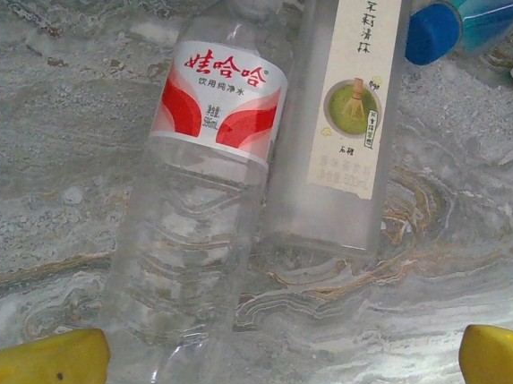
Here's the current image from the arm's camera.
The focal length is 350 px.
To get to the blue-capped bottle @ <431, 34>, does the red-white label @ <218, 104> need to travel up or down in the frame?
Up.

In the photo, does the red-white label @ <218, 104> lie right or left of the frosted bottle @ <340, 134>?
Left.

Horizontally in the photo, is the path from the frosted bottle @ <340, 134> to the blue-capped bottle @ <431, 34> to the right or to the left?
Right.

